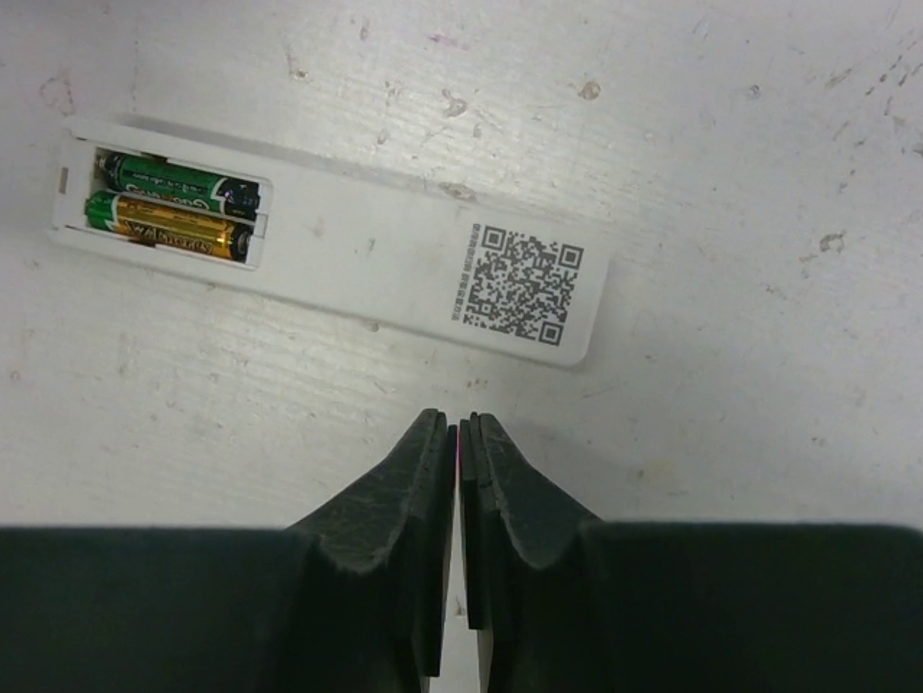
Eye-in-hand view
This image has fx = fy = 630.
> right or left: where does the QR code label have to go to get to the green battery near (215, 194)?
left
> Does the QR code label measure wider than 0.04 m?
No.
